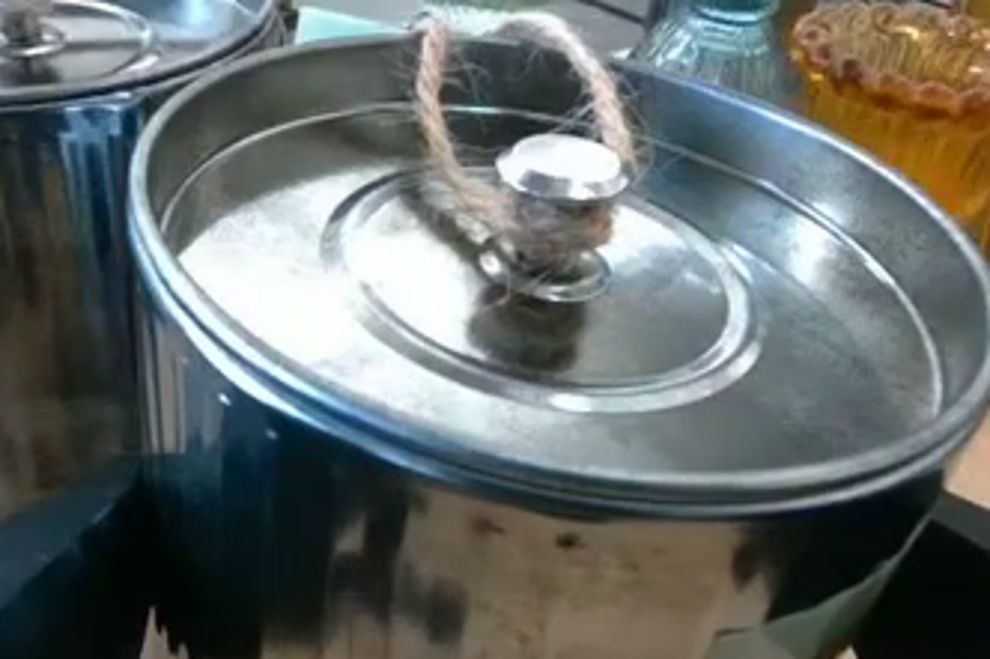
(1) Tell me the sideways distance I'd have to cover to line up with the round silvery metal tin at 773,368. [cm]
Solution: right: 2.1 cm
